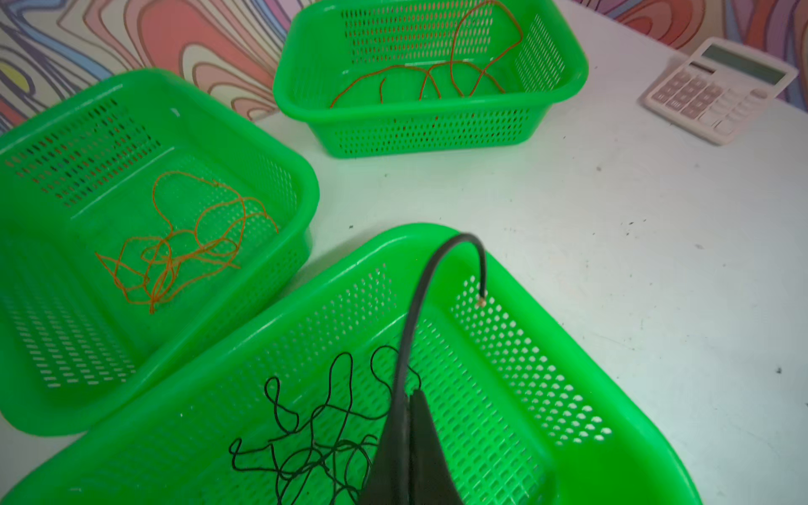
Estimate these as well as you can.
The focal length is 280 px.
side offset the green basket at (88, 349) ... 28.7 cm left
